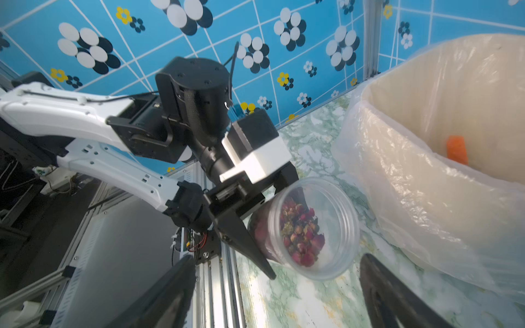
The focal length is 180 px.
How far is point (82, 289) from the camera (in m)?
0.503
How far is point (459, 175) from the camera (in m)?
0.146
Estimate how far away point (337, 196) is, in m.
0.144
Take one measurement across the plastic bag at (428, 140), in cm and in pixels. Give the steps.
Actual span ~ 27.1 cm
Edge pixels: (428, 50), (428, 267)
Span in the image = 267 - 50 = 217 px
